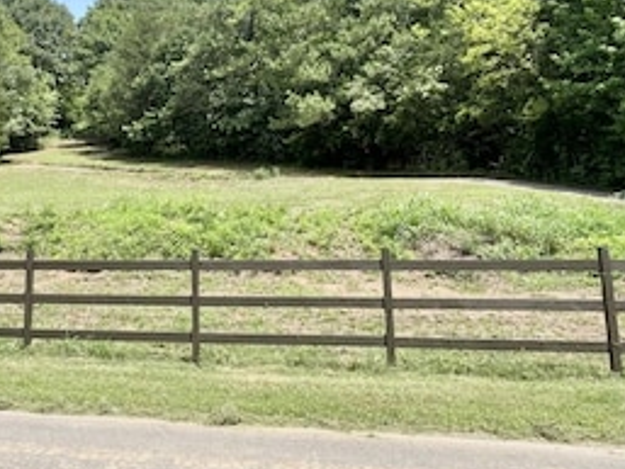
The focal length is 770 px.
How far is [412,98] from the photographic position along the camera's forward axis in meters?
37.5

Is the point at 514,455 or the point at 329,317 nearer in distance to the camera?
the point at 514,455

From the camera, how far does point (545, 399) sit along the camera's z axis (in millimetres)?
8349

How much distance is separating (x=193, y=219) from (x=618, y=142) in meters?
20.5

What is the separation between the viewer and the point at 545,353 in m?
10.6

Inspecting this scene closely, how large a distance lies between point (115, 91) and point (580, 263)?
4763 cm

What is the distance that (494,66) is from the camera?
3476 centimetres

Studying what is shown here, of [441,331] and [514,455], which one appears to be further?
[441,331]

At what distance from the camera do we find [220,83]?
4523cm

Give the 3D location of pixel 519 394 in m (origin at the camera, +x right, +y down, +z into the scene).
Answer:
(1.98, 1.57, 8.60)

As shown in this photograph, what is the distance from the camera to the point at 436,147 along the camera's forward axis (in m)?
41.0

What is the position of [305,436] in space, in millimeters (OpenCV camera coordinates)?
(-117, 1706, 6926)

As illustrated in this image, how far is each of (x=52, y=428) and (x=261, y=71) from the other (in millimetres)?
37517

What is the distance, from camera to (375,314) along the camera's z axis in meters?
12.9

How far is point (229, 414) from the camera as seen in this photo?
734 centimetres

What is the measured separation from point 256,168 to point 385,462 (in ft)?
116

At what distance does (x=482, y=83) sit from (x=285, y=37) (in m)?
11.5

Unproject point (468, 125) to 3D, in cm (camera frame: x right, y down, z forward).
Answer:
(717, -542, 3898)

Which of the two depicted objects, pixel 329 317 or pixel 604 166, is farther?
pixel 604 166

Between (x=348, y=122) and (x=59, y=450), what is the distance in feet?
118

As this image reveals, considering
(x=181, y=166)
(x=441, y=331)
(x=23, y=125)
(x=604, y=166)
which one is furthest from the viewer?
(x=23, y=125)

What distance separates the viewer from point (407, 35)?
38397 mm

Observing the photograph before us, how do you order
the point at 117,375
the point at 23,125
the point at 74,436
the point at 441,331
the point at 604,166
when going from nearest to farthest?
the point at 74,436, the point at 117,375, the point at 441,331, the point at 604,166, the point at 23,125
